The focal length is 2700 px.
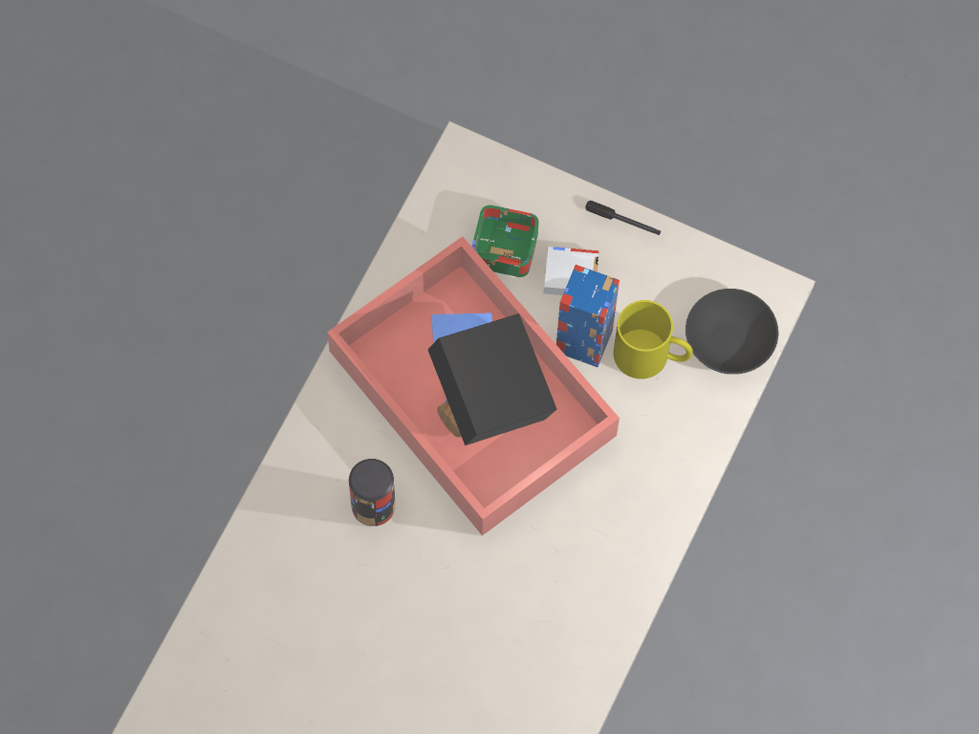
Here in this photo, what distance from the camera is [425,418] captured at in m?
4.113

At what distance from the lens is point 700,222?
16.431 ft

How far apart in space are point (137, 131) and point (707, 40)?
109.3 cm

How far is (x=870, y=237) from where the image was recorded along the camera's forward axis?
500.0cm

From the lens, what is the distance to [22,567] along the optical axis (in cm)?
473.9

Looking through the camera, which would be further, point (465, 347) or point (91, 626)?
point (91, 626)

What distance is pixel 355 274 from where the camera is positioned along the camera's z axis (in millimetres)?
4959

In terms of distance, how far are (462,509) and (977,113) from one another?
5.193 feet

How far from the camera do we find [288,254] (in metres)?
4.973

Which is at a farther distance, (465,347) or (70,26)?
(70,26)

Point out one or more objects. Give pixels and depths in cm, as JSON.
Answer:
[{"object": "screwdriver", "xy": [613, 214], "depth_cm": 423.3}, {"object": "box", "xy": [491, 378], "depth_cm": 400.3}]

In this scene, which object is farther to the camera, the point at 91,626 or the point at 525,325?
the point at 91,626

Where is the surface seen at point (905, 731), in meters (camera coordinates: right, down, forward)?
(0.715, 0.627, 4.646)

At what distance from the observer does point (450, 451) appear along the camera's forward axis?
4.093 meters

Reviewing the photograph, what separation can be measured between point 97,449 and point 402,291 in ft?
3.060

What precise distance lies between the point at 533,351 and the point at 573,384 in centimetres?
9.7

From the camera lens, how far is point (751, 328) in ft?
13.686

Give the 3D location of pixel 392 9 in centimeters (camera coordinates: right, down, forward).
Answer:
(-18.6, -68.5, 517.1)
